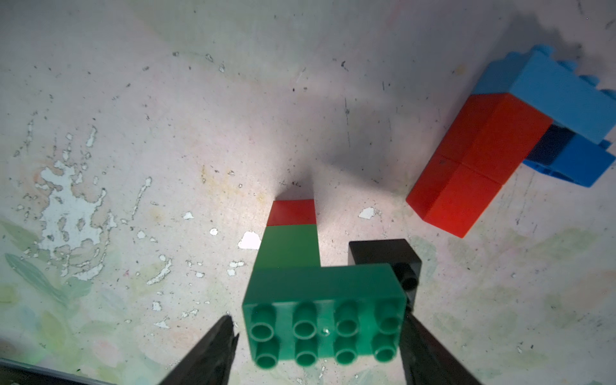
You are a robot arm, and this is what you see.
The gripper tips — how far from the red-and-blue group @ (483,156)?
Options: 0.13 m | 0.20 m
0.13 m
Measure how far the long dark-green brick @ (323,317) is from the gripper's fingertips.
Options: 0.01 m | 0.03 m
0.03 m
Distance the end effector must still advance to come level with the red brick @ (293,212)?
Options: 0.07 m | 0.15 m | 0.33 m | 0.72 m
0.07 m
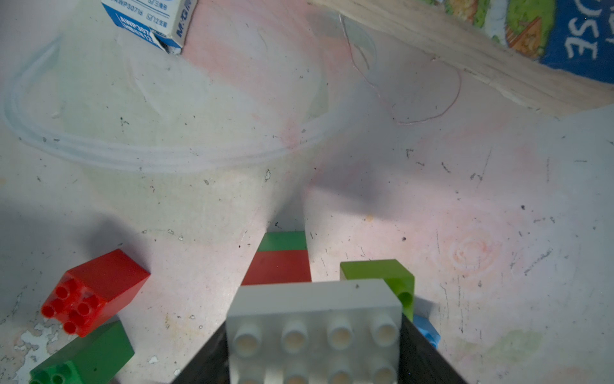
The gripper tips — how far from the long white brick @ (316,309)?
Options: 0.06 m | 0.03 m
0.03 m
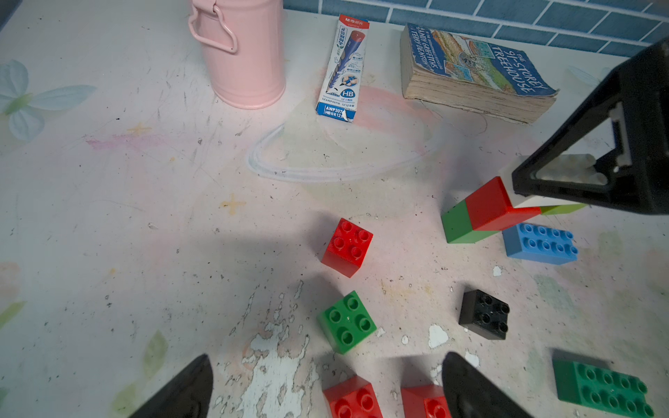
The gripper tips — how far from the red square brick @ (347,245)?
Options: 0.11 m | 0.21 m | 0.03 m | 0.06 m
0.11 m
